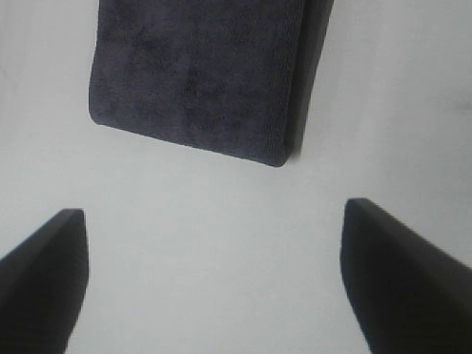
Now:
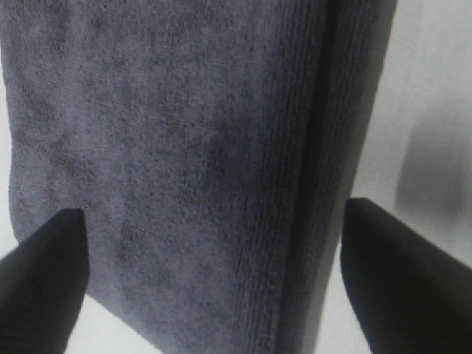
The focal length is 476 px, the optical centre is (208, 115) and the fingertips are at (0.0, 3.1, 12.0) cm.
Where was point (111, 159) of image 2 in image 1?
[182, 33]
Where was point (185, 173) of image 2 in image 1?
[235, 28]
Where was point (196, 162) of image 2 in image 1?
[243, 19]
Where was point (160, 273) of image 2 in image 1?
[217, 87]
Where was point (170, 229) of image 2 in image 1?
[224, 61]
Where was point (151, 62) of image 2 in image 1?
out of view
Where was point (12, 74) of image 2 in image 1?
out of view
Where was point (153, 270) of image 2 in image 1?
[212, 87]
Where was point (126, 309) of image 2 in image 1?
[186, 125]
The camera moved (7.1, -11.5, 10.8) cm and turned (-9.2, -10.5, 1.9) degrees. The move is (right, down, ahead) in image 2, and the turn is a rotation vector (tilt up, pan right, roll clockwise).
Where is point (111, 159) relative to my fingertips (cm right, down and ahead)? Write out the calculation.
In image 1: (182, 33)
Lens distortion: small
Without the rotation = (182, 33) rotated by (9.2, 10.5, -1.9) degrees = (266, -50)
Disparity in y = -50 - 159 = -209 px
Pixels from centre = -50 - 115 = -165 px
Depth = (focal length * move down - pixels from centre * move ahead) / disparity = (476 * (-11.5) - (-165) * 10.8) / (-209) = (-5474 - (-1782)) / (-209) = -3692 / (-209) = 17.7 cm
Right of the camera = (x - centre x) * depth / focal length = (111 - 208) * 17.7 / 476 = -3.6 cm
Down from the camera = (y - centre y) * depth / focal length = (159 - 115) * 17.7 / 476 = 1.6 cm
From the fingertips = (right, down, depth) - fingertips = (-3.6, 1.6, 17.7) - (0.0, 3.1, 12.0) = (-3.6, -1.5, 5.7) cm
Would the fingertips close on that exact spot? no
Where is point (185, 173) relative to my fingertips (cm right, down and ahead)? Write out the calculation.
In image 1: (235, 28)
Lens distortion: small
Without the rotation = (235, 28) rotated by (9.2, 10.5, -1.9) degrees = (323, -60)
Disparity in y = -60 - 173 = -233 px
Pixels from centre = -60 - 115 = -175 px
Depth = (focal length * move down - pixels from centre * move ahead) / disparity = (476 * (-11.5) - (-175) * 10.8) / (-233) = (-5474 - (-1890)) / (-233) = -3584 / (-233) = 15.4 cm
Right of the camera = (x - centre x) * depth / focal length = (185 - 208) * 15.4 / 476 = -0.7 cm
Down from the camera = (y - centre y) * depth / focal length = (173 - 115) * 15.4 / 476 = 1.9 cm
From the fingertips = (right, down, depth) - fingertips = (-0.7, 1.9, 15.4) - (0.0, 3.1, 12.0) = (-0.7, -1.2, 3.4) cm
Would the fingertips close on that exact spot? no
